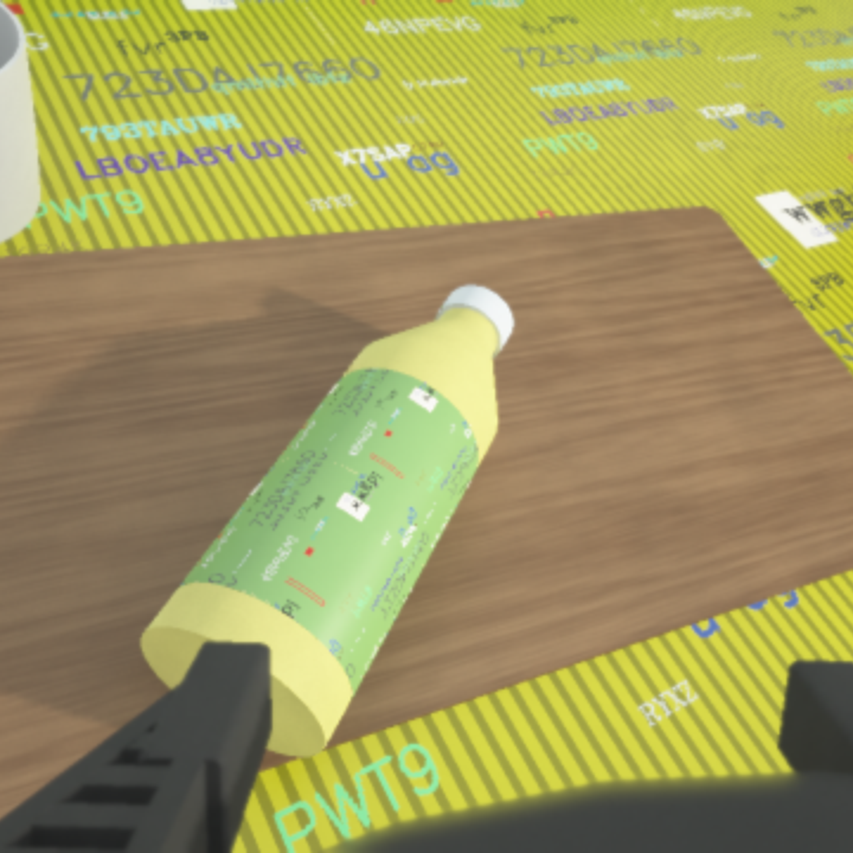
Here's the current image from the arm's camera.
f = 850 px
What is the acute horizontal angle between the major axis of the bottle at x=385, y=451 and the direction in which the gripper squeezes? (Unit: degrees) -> approx. 67°
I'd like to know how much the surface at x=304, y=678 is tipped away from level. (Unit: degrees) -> approx. 36°
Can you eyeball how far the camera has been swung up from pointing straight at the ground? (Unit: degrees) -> approx. 40°
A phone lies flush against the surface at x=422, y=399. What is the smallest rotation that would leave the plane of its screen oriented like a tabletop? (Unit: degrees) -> approx. 7°
